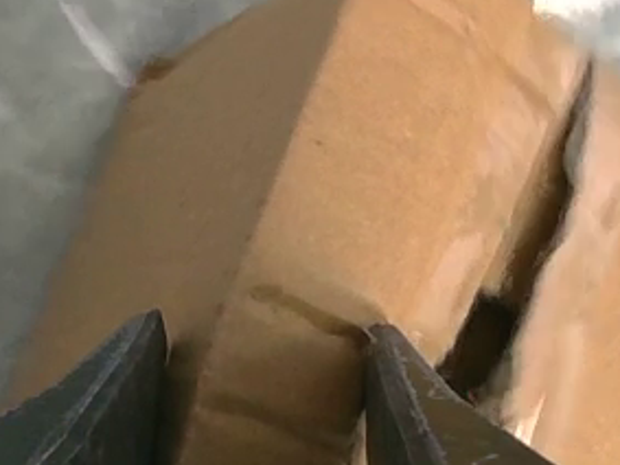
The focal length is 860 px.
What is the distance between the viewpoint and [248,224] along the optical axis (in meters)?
0.142

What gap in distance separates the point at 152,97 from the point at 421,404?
16.5cm

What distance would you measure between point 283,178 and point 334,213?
0.011 meters

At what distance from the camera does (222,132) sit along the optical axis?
0.177 m

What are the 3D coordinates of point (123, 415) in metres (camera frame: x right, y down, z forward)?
(-0.023, 0.023, 0.107)

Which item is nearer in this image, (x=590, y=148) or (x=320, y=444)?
(x=320, y=444)

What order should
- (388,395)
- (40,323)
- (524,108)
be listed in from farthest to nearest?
(40,323), (524,108), (388,395)

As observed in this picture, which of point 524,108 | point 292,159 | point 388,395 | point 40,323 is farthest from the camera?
point 40,323

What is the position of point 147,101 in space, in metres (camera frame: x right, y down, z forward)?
(-0.047, -0.038, 0.248)

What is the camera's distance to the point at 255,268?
0.454ft

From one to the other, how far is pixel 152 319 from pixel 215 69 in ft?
0.266

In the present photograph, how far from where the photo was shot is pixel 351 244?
0.147 meters

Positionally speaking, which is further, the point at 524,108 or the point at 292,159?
the point at 524,108

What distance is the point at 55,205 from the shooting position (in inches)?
10.09

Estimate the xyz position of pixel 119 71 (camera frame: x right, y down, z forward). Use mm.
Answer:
(-60, -51, 269)

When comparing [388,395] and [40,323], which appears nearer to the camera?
[388,395]

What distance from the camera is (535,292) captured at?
0.171 metres

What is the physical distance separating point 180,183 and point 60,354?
62mm

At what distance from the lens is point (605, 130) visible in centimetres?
18.1

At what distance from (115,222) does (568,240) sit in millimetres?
115

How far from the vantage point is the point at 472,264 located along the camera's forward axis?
163 millimetres

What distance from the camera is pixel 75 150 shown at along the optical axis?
0.260 m
